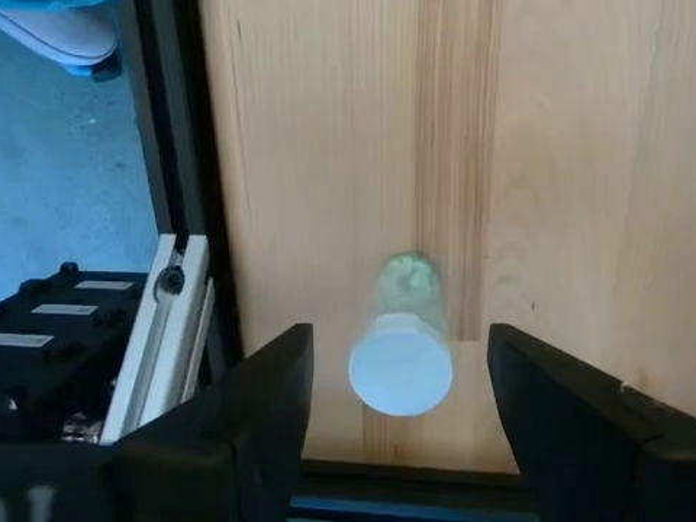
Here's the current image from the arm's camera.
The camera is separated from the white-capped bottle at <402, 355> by 11 cm.
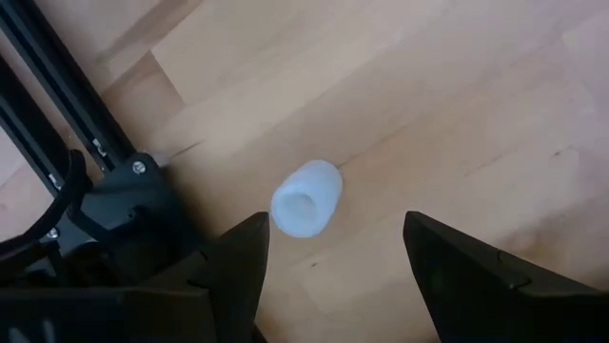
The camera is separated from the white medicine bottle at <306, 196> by 16 cm.
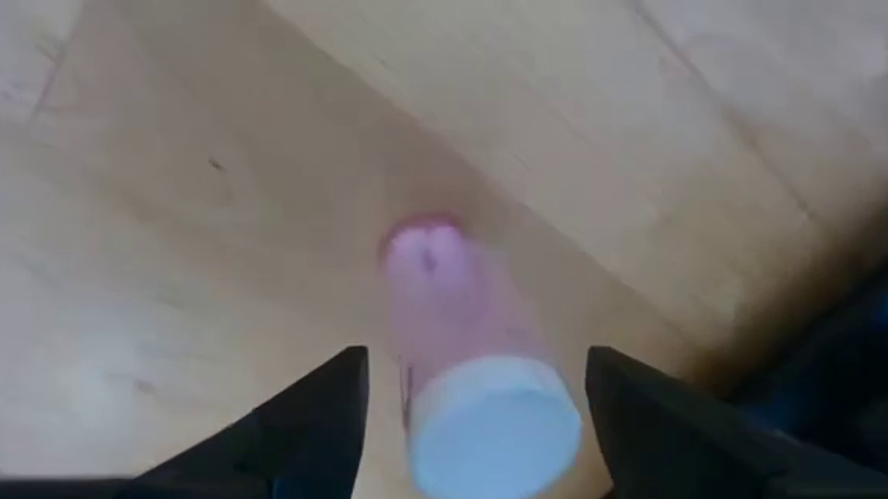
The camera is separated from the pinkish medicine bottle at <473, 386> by 8 cm.
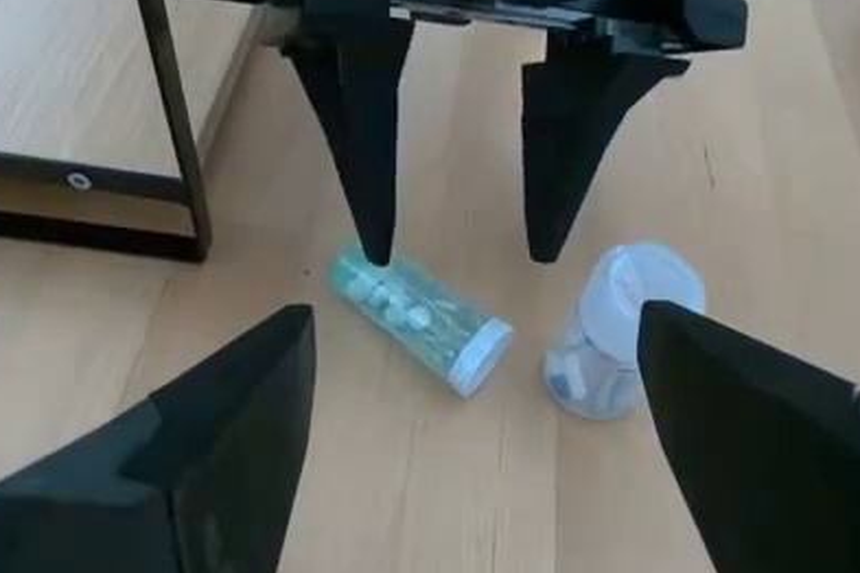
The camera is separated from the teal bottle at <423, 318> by 24 cm.
